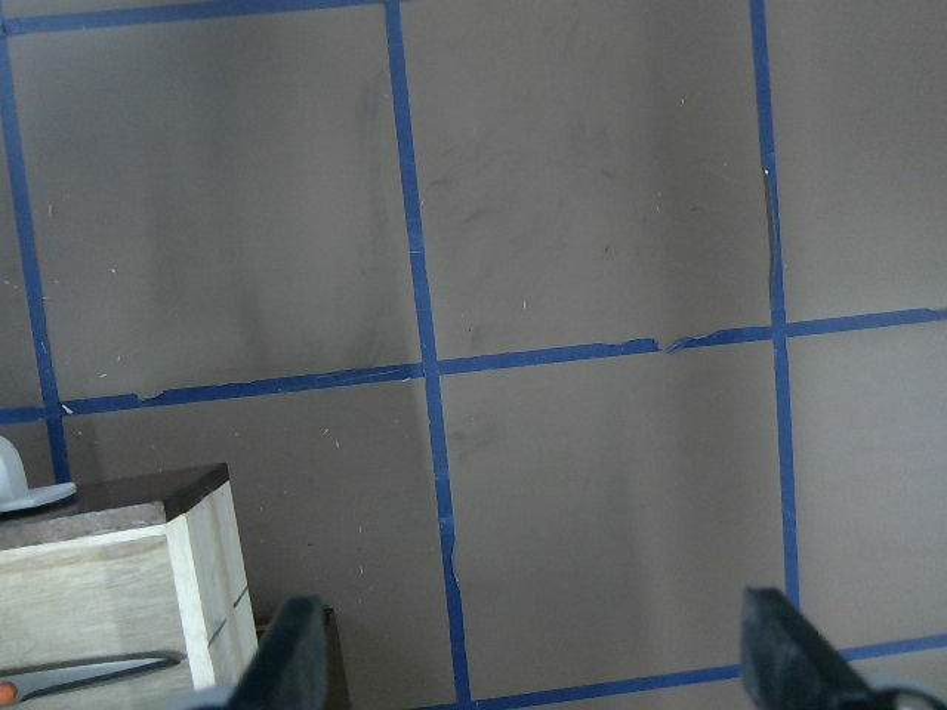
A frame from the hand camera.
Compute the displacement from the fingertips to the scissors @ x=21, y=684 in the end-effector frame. 23.4 cm left, 11.8 cm down, 15.7 cm forward
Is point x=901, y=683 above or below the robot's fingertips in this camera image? below
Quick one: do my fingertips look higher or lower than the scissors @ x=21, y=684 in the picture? higher
